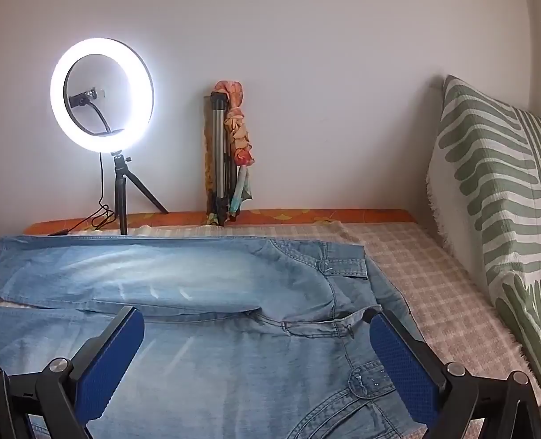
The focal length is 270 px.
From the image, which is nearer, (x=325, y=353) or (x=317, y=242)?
(x=325, y=353)

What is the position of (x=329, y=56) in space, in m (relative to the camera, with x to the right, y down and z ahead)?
(0.140, -0.373, 0.538)

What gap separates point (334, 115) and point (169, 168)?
41.7 cm

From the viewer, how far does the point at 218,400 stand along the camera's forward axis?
0.802ft

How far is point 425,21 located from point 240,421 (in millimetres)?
894

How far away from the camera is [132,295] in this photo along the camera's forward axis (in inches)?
15.06

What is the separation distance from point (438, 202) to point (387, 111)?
0.832ft

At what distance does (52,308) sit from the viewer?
12.87 inches

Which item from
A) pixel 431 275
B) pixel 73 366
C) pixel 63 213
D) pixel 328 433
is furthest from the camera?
pixel 63 213

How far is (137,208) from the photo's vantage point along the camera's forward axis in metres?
0.659

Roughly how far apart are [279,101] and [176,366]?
0.553 metres

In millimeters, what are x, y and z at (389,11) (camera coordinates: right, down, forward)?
(302, -513, 480)

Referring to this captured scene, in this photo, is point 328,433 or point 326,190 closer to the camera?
point 328,433

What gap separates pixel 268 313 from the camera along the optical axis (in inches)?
14.39

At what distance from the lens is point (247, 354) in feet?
1.003

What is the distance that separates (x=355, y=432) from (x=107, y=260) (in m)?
0.504

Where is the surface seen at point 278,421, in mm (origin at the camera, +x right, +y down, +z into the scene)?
(11, 199, 217)

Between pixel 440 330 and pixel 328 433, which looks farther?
pixel 440 330

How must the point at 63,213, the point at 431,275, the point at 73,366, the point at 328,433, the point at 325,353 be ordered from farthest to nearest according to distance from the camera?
the point at 63,213 > the point at 431,275 > the point at 325,353 > the point at 328,433 > the point at 73,366

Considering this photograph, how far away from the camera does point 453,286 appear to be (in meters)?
0.406

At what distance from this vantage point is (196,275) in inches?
17.35

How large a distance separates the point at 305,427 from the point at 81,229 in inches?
26.89

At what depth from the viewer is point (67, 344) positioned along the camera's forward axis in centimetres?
27.8
